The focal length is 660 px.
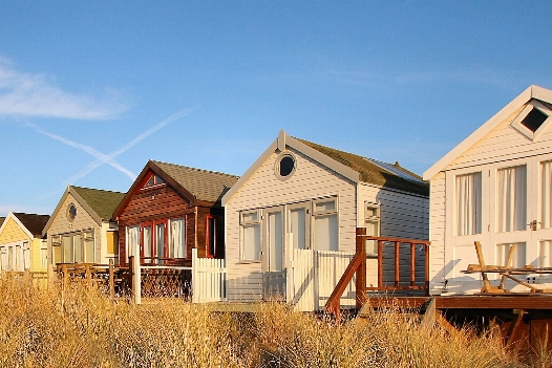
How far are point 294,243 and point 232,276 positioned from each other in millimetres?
2447

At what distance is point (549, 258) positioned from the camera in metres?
11.9

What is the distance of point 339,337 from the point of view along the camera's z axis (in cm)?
762

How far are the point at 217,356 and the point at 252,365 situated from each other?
2177mm

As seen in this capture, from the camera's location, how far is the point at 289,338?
29.0 ft

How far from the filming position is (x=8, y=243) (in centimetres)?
3282

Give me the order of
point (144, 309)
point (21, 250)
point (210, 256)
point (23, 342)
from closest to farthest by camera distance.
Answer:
point (23, 342), point (144, 309), point (210, 256), point (21, 250)

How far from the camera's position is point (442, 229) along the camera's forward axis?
13.5 meters

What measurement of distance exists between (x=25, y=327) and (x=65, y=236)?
21.3 metres

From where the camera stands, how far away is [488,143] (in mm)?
12997

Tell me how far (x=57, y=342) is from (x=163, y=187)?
1519cm

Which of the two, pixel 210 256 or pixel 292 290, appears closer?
pixel 292 290

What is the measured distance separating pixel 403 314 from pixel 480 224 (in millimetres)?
4050

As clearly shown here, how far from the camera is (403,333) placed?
8076mm

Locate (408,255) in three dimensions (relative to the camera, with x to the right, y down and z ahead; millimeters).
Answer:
(3287, 1774, 16185)

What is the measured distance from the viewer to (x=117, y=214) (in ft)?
82.2

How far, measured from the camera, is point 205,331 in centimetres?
661

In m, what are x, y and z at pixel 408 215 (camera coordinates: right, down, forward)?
(3.43, 0.82, 16.95)

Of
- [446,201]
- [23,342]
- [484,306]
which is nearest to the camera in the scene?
[23,342]

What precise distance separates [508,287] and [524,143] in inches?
109

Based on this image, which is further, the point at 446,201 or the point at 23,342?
the point at 446,201

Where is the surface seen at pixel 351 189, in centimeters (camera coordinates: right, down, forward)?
(179, 14, 1573)
